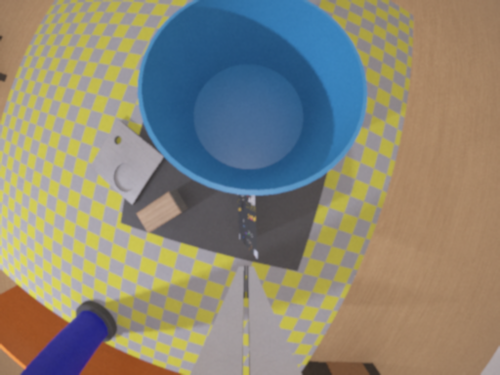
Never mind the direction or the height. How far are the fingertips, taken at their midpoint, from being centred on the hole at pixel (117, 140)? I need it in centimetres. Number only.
22
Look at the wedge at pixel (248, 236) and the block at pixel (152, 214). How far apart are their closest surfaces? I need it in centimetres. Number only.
7
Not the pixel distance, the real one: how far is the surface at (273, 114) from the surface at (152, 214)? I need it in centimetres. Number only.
22
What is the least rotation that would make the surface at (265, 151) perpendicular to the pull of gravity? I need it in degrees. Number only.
0
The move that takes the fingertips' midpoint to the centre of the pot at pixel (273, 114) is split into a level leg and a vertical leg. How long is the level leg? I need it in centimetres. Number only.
14
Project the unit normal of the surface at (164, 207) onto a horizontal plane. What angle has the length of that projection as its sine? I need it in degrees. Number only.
0
